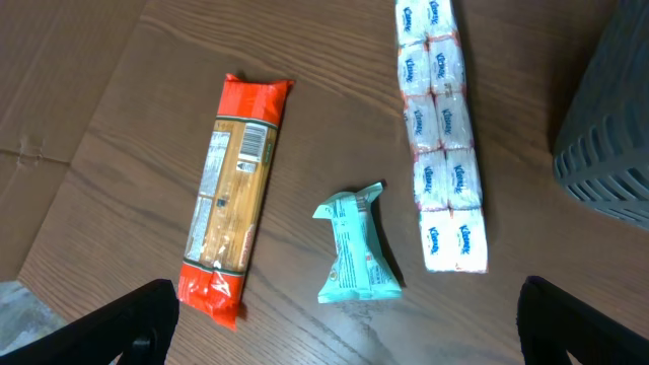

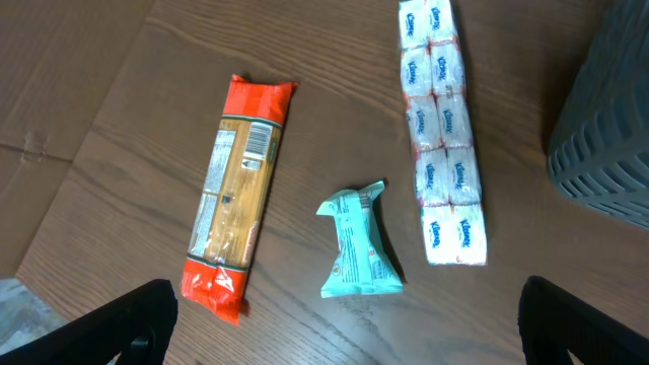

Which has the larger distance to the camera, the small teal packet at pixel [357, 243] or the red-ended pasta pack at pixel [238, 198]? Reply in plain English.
The red-ended pasta pack is farther.
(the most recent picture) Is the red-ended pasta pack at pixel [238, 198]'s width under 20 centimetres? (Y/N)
Y.
